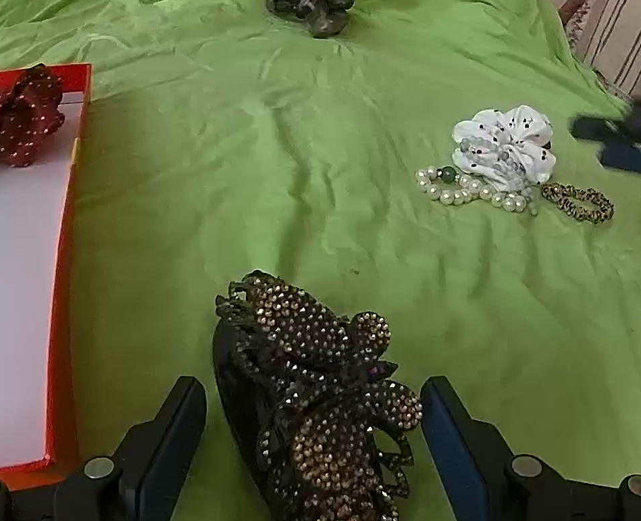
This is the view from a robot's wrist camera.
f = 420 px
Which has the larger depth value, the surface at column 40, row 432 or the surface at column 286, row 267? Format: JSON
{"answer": "surface at column 286, row 267"}

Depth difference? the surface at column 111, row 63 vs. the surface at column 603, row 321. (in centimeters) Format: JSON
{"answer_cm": 8.6}

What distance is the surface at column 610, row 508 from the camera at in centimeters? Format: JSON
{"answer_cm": 5.6}

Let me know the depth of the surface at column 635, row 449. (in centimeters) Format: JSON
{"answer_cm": 14.4}

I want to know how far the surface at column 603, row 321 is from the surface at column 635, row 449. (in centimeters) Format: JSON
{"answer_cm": 8.3}

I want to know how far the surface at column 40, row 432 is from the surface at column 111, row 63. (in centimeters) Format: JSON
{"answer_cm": 30.3}

